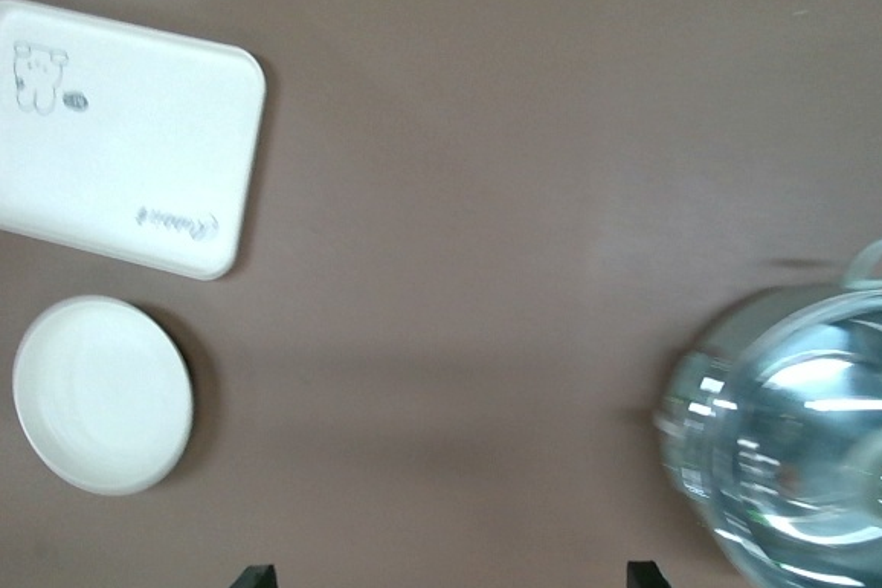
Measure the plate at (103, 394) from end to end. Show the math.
Actual span ~ 20.8 cm
Edge pixels: (103, 297), (103, 494)
Span in the image = 494 - 297 = 197 px
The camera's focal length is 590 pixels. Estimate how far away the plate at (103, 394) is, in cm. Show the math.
Distance from the camera = focal length * actual span / span in the image = 590 * 20.8 / 197 = 62.3 cm
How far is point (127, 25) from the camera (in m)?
0.571
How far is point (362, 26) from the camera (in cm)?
53.9
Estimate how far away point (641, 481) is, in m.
0.548
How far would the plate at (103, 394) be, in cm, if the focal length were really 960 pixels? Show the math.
Distance from the camera = focal length * actual span / span in the image = 960 * 20.8 / 197 = 101.4 cm
